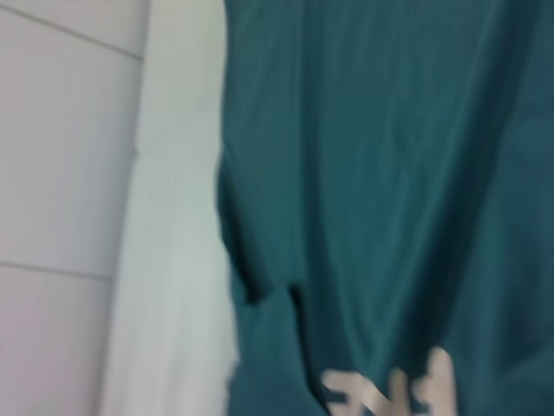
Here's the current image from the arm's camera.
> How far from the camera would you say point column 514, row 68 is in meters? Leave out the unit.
0.281
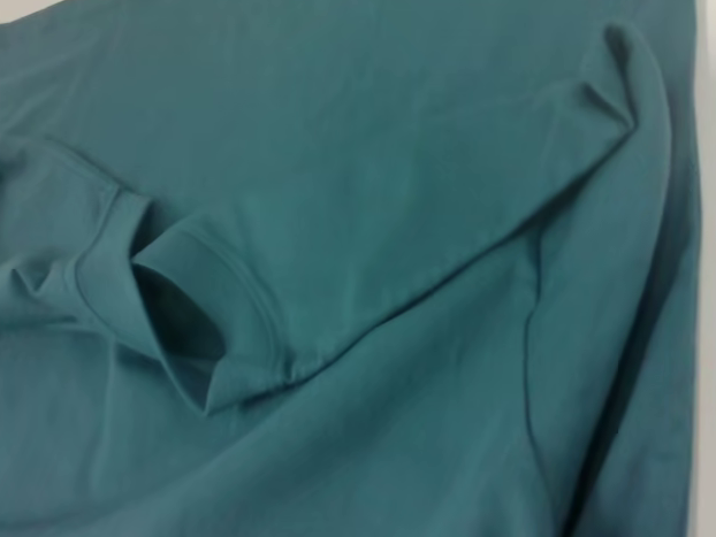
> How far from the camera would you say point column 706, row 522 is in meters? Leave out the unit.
0.205
